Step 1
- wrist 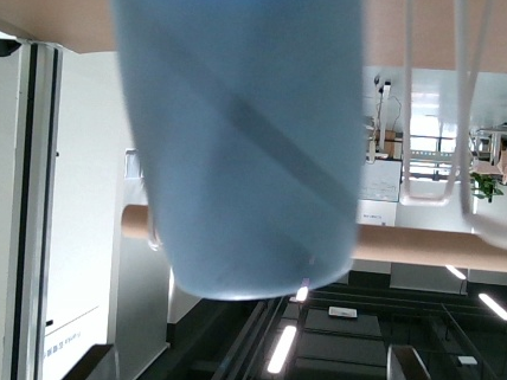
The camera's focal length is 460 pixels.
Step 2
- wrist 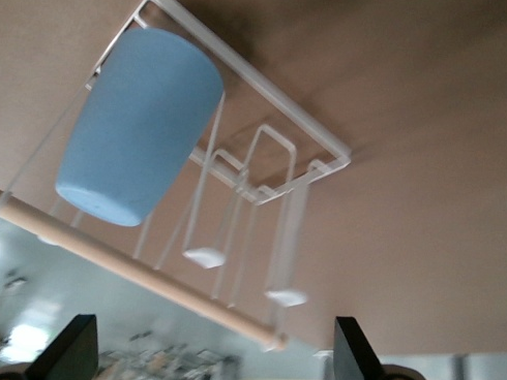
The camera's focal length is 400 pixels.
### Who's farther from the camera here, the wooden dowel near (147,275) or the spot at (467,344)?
spot at (467,344)

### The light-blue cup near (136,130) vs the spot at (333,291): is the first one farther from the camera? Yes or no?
No.

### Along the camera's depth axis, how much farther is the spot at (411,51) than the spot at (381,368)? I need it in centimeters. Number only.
16.0

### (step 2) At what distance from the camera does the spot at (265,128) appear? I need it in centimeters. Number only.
37.4

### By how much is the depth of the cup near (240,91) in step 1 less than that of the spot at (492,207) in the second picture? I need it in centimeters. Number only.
29.1

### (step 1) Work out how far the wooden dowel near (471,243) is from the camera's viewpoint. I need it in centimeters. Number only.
16.6

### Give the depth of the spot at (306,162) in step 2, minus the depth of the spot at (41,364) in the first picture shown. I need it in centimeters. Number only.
-30.6

